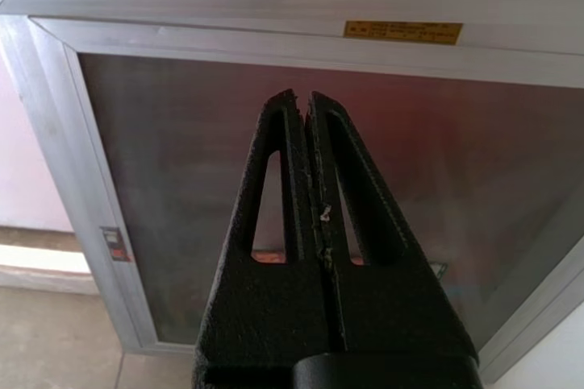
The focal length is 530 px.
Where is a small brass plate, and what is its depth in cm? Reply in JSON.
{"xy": [402, 31], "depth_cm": 40.7}
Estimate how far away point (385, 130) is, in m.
0.493
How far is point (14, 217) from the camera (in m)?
1.080
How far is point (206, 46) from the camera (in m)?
0.440
